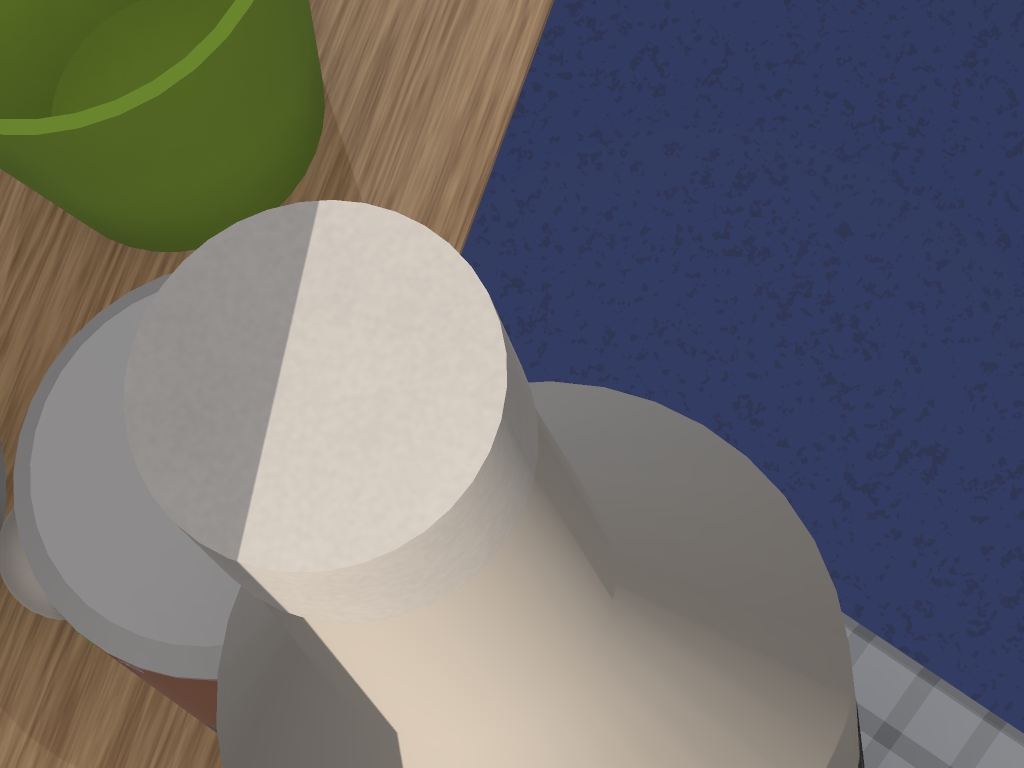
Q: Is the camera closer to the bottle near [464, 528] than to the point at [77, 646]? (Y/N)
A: Y
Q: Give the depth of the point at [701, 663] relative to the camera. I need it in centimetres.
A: Approximately 26.9 cm.
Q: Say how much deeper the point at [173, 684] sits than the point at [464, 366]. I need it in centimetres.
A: 19.4 cm farther.
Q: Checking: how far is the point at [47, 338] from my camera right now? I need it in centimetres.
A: Around 53.2 cm.
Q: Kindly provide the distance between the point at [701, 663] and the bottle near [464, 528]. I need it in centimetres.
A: roughly 7.7 cm
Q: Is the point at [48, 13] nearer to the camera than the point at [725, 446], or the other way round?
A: The point at [725, 446], by the look of it.
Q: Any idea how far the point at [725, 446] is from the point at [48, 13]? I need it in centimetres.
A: Around 27.1 cm, point to point.
